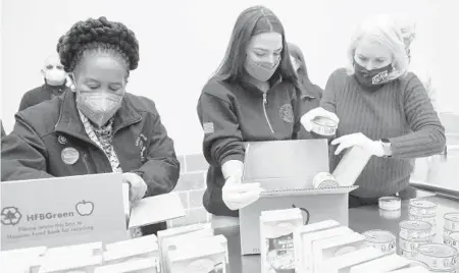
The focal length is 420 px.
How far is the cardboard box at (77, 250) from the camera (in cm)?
99.2
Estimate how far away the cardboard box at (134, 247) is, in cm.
99.6
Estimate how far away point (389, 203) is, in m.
1.715
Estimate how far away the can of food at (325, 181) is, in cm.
137.0
